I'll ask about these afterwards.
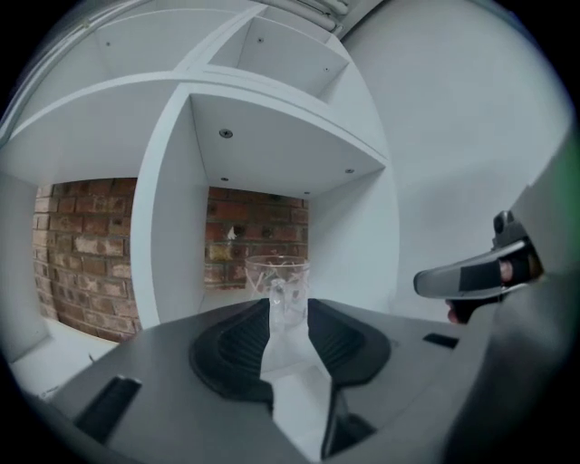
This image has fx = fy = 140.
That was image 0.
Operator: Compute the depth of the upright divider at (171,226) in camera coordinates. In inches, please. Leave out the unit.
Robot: 3.7
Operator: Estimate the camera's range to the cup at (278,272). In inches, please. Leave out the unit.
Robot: 6.0
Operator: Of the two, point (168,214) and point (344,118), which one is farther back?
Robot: point (344,118)
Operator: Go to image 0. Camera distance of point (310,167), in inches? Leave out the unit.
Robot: 7.9
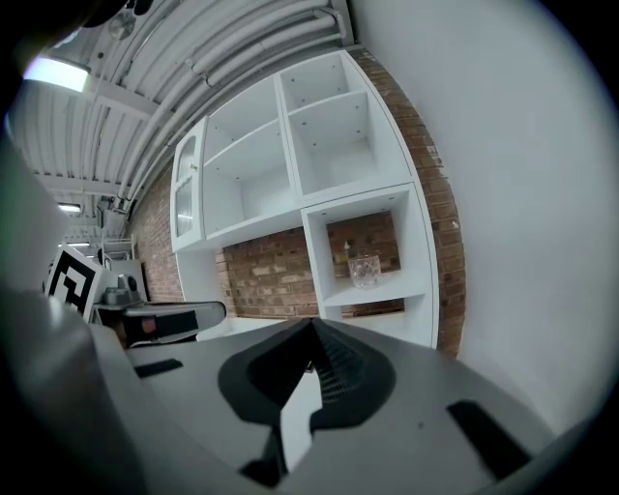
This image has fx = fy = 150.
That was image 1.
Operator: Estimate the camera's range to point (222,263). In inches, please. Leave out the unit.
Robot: 35.2
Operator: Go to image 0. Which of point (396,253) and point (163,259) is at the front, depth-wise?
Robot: point (163,259)
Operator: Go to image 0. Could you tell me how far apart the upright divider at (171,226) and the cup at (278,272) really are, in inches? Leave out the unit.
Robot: 4.6
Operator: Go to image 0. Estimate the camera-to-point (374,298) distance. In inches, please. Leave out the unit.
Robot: 7.5
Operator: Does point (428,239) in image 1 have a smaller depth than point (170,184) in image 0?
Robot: no
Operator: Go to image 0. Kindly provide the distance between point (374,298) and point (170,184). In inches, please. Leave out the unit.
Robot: 11.5
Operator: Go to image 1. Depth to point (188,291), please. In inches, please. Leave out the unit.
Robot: 23.8
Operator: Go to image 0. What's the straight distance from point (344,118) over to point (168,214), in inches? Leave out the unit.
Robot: 8.5
